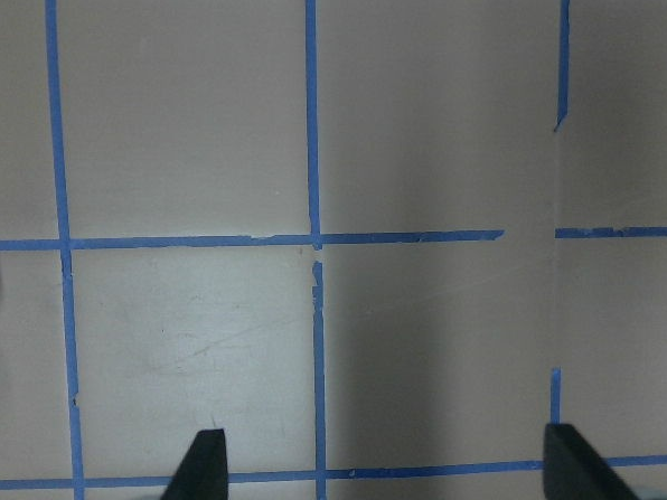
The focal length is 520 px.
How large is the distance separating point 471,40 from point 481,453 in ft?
1.34

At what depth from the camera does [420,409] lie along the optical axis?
52.0 centimetres

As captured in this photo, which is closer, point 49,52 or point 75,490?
point 49,52

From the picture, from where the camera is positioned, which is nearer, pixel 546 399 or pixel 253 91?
pixel 253 91

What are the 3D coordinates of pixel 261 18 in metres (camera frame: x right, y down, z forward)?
(-0.067, -0.216, 0.485)

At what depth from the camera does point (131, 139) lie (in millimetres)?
491

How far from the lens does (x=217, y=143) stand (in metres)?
0.49

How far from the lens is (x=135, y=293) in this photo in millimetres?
503

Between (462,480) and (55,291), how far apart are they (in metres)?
0.44

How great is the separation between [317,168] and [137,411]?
0.972 ft

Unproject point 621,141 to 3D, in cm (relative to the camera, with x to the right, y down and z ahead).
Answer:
(28.2, -10.6, 50.3)

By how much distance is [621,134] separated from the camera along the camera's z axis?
50.2 cm

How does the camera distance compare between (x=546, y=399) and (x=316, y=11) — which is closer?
(x=316, y=11)

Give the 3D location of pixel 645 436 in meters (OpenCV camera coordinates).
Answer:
(0.322, 0.193, 0.528)

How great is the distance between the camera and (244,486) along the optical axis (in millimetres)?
522

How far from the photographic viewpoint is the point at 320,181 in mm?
499

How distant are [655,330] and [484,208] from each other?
217mm

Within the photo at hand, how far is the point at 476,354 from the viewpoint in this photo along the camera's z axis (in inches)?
20.33

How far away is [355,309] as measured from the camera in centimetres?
51.0

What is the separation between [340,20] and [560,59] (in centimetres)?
21.3

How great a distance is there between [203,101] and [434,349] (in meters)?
0.33
